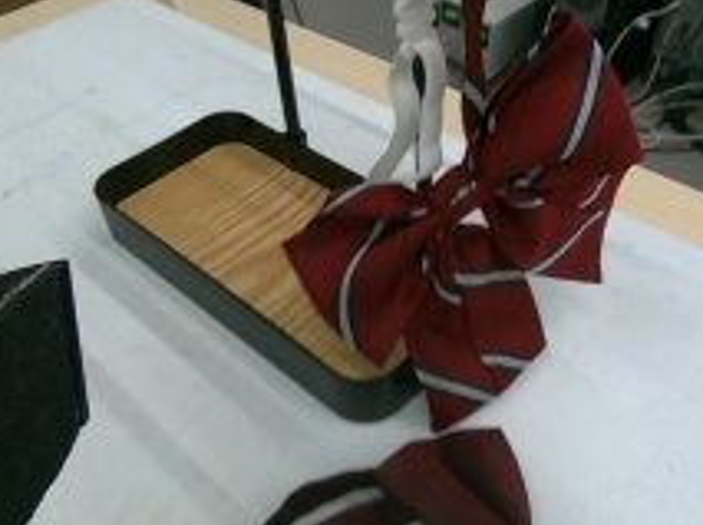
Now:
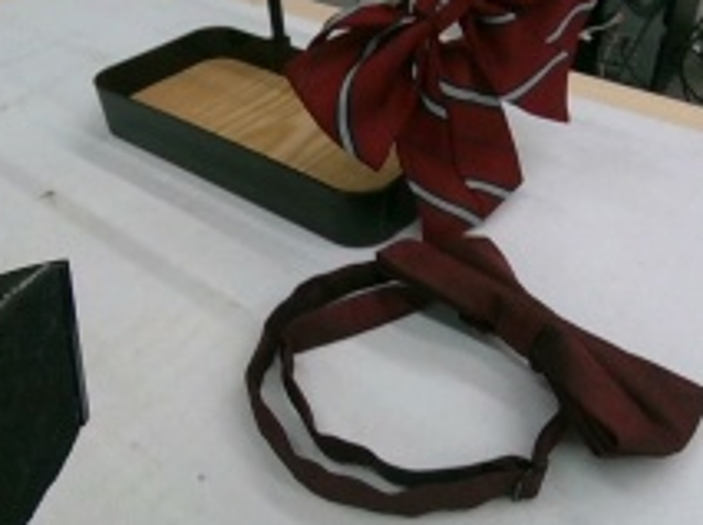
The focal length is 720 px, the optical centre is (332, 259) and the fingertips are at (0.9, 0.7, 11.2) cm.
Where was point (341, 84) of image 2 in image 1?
[344, 270]
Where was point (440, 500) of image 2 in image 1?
out of view
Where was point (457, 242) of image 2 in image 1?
[465, 444]
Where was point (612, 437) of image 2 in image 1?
out of view
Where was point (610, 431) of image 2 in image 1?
out of view
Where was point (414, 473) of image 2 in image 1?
out of view
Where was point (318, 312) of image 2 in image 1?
out of view
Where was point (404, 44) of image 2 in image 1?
[414, 235]
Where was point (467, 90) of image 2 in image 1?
[484, 273]
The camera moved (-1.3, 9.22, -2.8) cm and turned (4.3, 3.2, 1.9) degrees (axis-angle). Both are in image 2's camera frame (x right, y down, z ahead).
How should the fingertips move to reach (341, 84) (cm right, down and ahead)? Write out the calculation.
Same point in image 1: (344, 270)
Lens distortion: small
Corrected for the turn = (344, 270) rotated by (-4.3, -3.2, -1.9) degrees = (305, 325)
Shift in y = 325 - 84 = 241 px
Pixels from centre = 325 - 259 = 66 px
Depth = (focal length · move down - pixels from centre · move ahead) / shift = (720 · 9.22 - 66 · (-2.8)) / 241 = (6638.4 - (-184.8)) / 241 = 6823.2 / 241 = 28.3 cm
Right of the camera = (x - centre x) · depth / focal length = (341 - 332) · 28.3 / 720 = 0.4 cm
Down from the camera = (y - centre y) · depth / focal length = (84 - 259) · 28.3 / 720 = -6.9 cm
Offset = (right, down, depth) - fingertips = (0.4, -6.9, 28.3) - (0.9, 0.7, 11.2) = (-0.5, -7.6, 17.1) cm
Between the fingers? no
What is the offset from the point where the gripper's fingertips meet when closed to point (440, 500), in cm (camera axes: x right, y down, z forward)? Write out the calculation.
Same point in image 1: out of view, so can't triangulate
Depth ≈ 20.8 cm
Right of the camera = (x - centre x) · depth / focal length = (440 - 332) · 20.8 / 720 = 3.1 cm
Down from the camera = (y - centre y) · depth / focal length = (500 - 259) · 20.8 / 720 = 7.0 cm
Offset = (right, down, depth) - fingertips = (3.1, 7.0, 20.8) - (0.9, 0.7, 11.2) = (2.2, 6.3, 9.6) cm
Between the fingers? no
